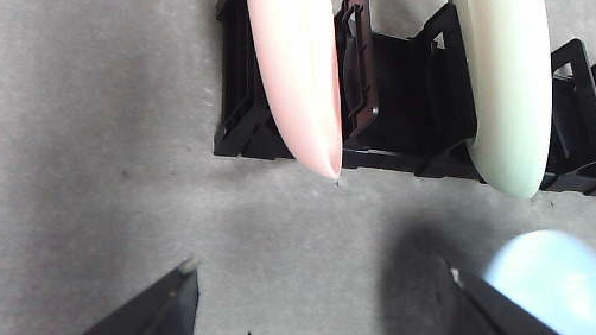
1. Tell me how to nudge the arm so it's aiming right at the pale green plate seen at [511, 38]. Give it in m. Round it. Return JSON. Positive means right and down.
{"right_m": 0.10, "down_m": -0.02}
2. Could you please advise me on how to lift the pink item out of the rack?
Grip its rim and lift straight up.
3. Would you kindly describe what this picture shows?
A black rack holds a pink and a pale green plate-like item upright on a grey surface, with a blurry pale blue object at the lower right and dark gripper fingers at the bottom edge.
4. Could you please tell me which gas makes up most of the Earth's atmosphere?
Nitrogen
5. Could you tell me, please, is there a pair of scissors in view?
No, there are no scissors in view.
